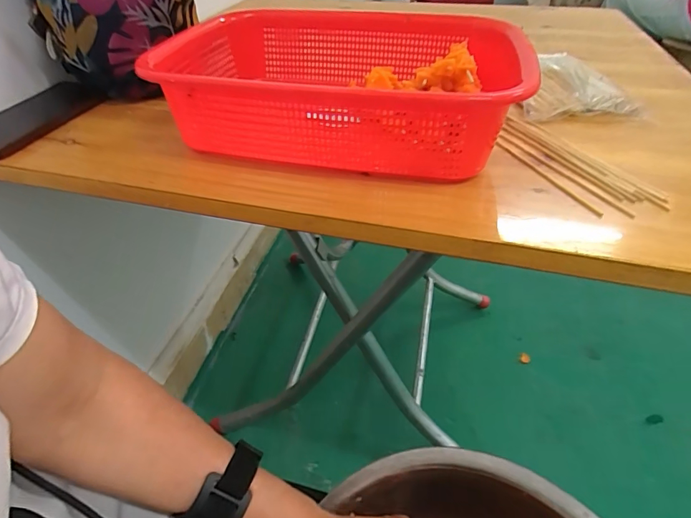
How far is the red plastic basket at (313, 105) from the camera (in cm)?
42.4
